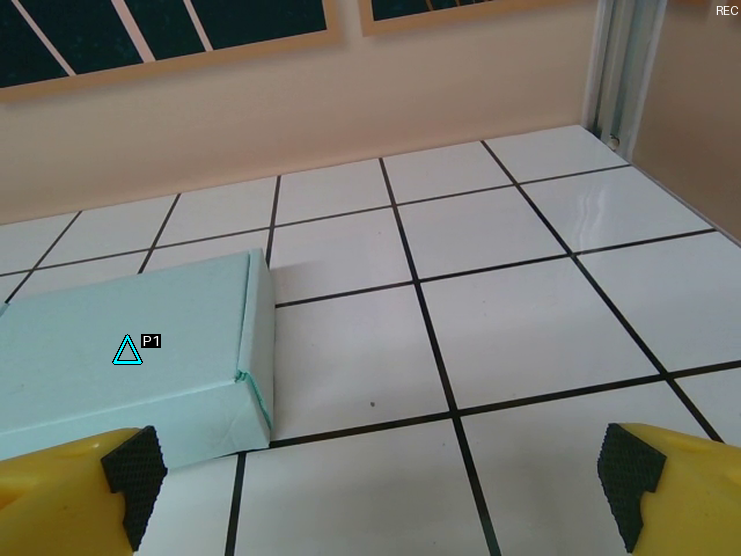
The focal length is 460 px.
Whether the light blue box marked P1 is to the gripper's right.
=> no
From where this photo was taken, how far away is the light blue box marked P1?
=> 0.214m
